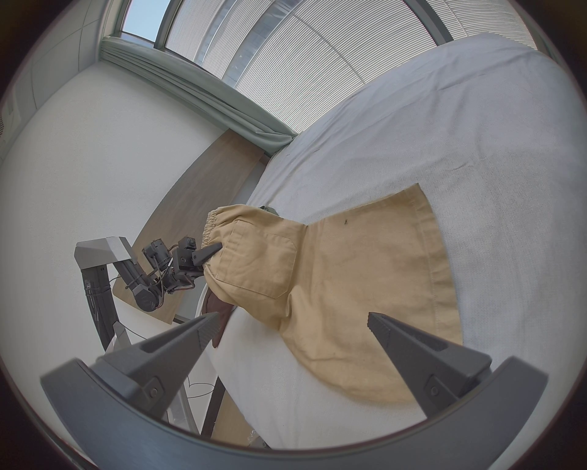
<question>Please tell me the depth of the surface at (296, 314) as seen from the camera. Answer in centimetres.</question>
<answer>Somewhere near 25.7 centimetres.</answer>
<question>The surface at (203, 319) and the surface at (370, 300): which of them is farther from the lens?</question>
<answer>It's the surface at (370, 300).</answer>
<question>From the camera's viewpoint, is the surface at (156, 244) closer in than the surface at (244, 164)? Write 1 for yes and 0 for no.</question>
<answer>1</answer>
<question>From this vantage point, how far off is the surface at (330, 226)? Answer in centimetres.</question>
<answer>Somewhere near 28.9 centimetres.</answer>
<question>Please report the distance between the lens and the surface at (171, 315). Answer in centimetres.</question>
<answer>That's 70.0 centimetres.</answer>
